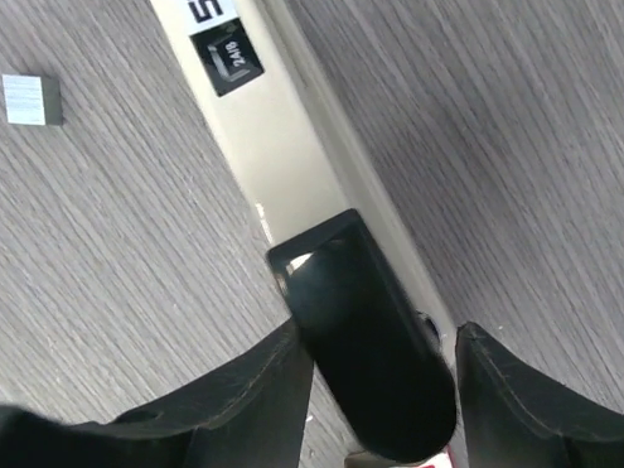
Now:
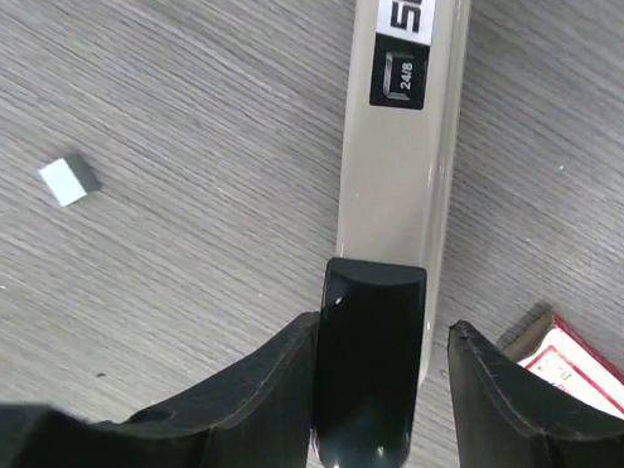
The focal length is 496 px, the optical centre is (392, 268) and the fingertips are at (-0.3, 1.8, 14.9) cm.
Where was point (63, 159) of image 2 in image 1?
[39, 79]
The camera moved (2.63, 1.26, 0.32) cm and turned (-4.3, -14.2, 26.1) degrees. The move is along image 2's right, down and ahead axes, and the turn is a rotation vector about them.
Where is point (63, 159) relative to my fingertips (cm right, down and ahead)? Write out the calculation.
Same point in image 1: (39, 79)
Lens distortion: small
Corrected for the turn = (39, 79) rotated by (4.3, 14.2, -26.1) degrees = (145, 196)
Shift in x = 145 − 63 = 82 px
Pixels from centre = 145 − 392 = -247 px
Depth = (focal length × move right − pixels from centre × move ahead) ÷ shift = (496 × 2.63 − (-247) × 0.32) ÷ 82 = (1304.48 − (-79.04)) ÷ 82 = 1383.52 ÷ 82 = 16.9 cm
Right of the camera ≈ -11.4 cm
Down from the camera ≈ -3.7 cm
Offset = (right, down, depth) − fingertips = (-11.4, -3.7, 16.9) − (-0.3, 1.8, 14.9) = (-11.1, -5.5, 2.0) cm
Between the fingers? no
